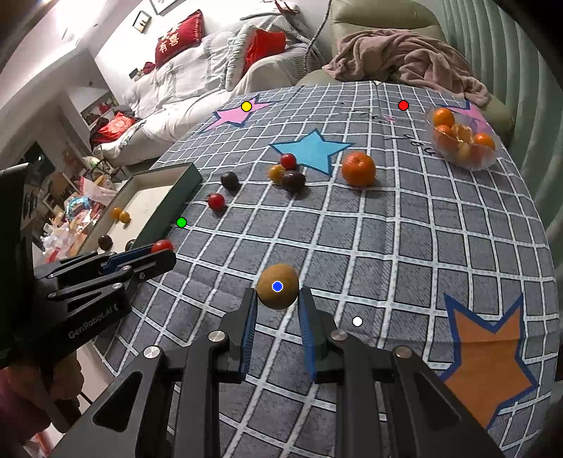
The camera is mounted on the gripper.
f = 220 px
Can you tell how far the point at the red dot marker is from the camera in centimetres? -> 32.9 centimetres.
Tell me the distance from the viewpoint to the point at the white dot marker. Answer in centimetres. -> 14.9 centimetres.
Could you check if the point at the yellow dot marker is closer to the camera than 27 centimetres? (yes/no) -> No.
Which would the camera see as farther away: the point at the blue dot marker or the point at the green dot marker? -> The point at the green dot marker.
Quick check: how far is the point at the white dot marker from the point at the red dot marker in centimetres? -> 43.8 centimetres.
